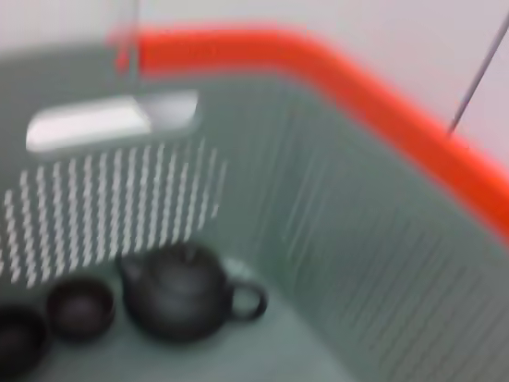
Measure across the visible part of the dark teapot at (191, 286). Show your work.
Physical size ≈ 6.8 cm
Endpoints: (181, 243), (204, 336)
Size in the image = √((204 − 181)² + (336 − 243)²) = 96 px
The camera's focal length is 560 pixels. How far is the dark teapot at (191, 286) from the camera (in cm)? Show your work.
Depth = focal length × physical size / size in the image = 560 × 6.8 / 96 = 39.7 cm
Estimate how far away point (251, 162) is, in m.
0.41
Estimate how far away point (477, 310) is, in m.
0.31
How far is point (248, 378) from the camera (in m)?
0.39
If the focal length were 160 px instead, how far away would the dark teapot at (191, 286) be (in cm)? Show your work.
Depth = focal length × physical size / size in the image = 160 × 6.8 / 96 = 11.3 cm
